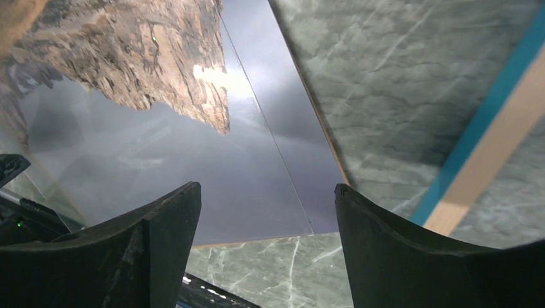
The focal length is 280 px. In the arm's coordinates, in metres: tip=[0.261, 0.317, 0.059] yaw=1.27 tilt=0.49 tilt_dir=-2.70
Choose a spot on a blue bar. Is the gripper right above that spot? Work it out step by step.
Blue bar: at (528, 47)
Going straight down, the gripper lands at: (291, 150)
Offset right in the picture ≈ 0.105 m
Offset up in the picture ≈ 0.069 m
Picture right, in the arm's axes = (cos(yaw), sin(yaw)) = (cos(1.27), sin(1.27)) = (0.296, 0.955)
Picture up, in the arm's axes = (-sin(yaw), cos(yaw)) = (-0.955, 0.296)
Move = offset right × picture right + offset up × picture up = 0.105 × (0.296, 0.955) + 0.069 × (-0.955, 0.296) = (-0.035, 0.121) m
Target = tip + move = (0.261, 0.317) + (-0.035, 0.121) = (0.226, 0.438) m
Distance to move = √((-0.035)² + 0.121²) = 0.126 m
Lined up (within 0.02 m)? 0.126 ≥ 0.02, so no
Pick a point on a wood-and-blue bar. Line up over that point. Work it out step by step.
Wood-and-blue bar: at (511, 109)
Going straight down, the gripper lands at: (291, 150)
Offset right in the picture ≈ 0.104 m
Offset up in the picture ≈ 0.045 m
Picture right, in the arm's axes = (cos(yaw), sin(yaw)) = (cos(1.27), sin(1.27)) = (0.296, 0.955)
Picture up, in the arm's axes = (-sin(yaw), cos(yaw)) = (-0.955, 0.296)
Move = offset right × picture right + offset up × picture up = 0.104 × (0.296, 0.955) + 0.045 × (-0.955, 0.296) = (-0.012, 0.113) m
Target = tip + move = (0.261, 0.317) + (-0.012, 0.113) = (0.249, 0.430) m
Distance to move = √((-0.012)² + 0.113²) = 0.114 m
Lined up already (within 0.02 m)? 0.114 ≥ 0.02, so no
